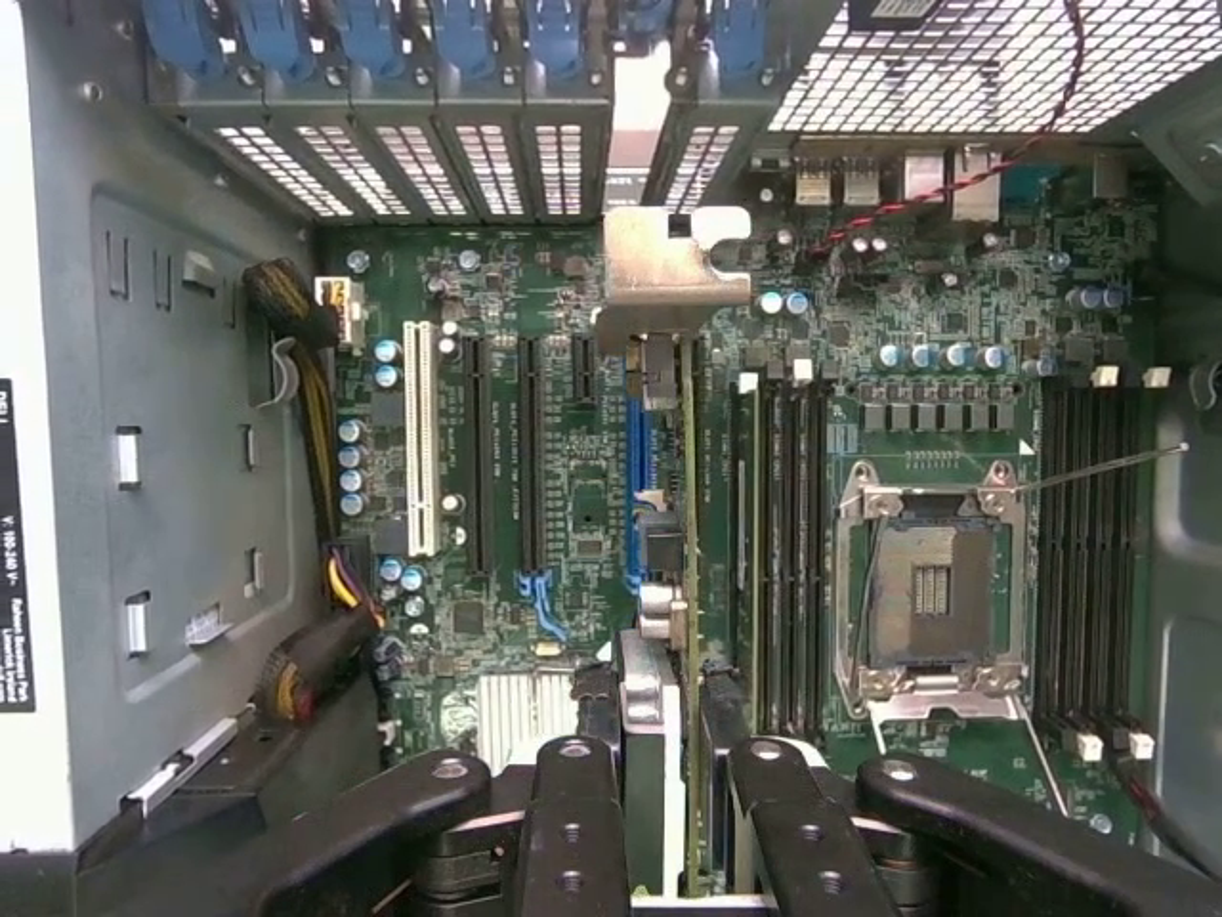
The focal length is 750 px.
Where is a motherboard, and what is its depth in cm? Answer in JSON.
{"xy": [902, 593], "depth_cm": 29.4}
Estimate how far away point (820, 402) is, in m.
0.285
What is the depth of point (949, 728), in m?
0.301
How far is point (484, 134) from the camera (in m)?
0.195
